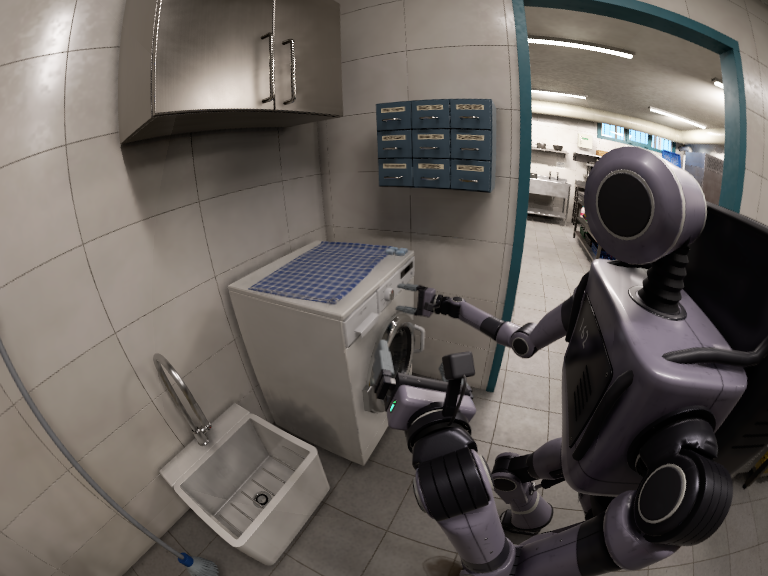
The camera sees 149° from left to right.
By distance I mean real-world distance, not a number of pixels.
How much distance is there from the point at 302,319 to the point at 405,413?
0.683 metres

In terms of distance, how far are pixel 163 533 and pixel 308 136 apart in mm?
2069

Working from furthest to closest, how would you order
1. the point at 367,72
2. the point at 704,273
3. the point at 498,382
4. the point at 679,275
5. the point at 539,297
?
the point at 539,297, the point at 498,382, the point at 367,72, the point at 704,273, the point at 679,275

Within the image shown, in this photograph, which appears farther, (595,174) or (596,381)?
(596,381)

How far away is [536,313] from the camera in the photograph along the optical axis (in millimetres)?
2355

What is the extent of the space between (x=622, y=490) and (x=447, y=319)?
4.293 ft

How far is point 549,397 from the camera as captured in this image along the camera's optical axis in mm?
1496

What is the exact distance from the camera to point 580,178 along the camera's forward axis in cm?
512.8

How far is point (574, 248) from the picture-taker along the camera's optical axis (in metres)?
3.964

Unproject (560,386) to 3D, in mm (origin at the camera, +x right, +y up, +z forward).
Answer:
(1113, -621, 1559)

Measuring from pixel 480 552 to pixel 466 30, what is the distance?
1.562 meters

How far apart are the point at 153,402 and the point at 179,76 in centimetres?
104.0

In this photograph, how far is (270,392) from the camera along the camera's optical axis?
1257 millimetres

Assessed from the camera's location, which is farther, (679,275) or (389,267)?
(389,267)

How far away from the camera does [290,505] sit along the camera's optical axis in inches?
32.28

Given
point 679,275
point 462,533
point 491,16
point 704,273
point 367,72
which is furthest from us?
point 367,72

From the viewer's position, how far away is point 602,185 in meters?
0.246

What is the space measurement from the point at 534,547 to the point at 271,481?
48.14 inches

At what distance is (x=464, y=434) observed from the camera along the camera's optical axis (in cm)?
25.4

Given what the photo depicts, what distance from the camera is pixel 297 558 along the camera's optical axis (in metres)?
0.774

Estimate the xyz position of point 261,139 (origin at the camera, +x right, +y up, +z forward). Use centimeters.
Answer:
(-52.6, 63.8, 108.1)

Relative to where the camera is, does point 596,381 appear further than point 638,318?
Yes

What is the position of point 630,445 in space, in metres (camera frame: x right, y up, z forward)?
(0.267, -0.171, 0.207)
